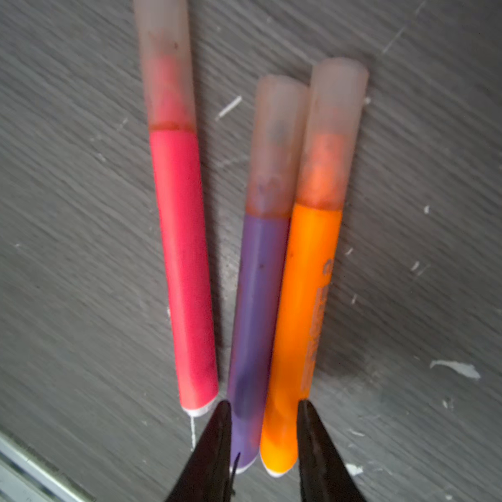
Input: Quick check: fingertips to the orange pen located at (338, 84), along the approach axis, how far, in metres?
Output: 0.024 metres
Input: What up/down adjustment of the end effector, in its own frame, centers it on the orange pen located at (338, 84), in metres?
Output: up by 0.092 metres
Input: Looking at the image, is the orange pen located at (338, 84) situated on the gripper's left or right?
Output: right
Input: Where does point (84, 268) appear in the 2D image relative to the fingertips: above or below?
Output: above
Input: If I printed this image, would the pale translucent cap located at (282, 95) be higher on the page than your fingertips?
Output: yes
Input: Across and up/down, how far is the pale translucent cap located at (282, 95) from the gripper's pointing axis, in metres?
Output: right by 0.006 metres; up by 0.089 metres
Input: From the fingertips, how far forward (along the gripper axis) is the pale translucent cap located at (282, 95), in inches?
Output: 1.0 inches
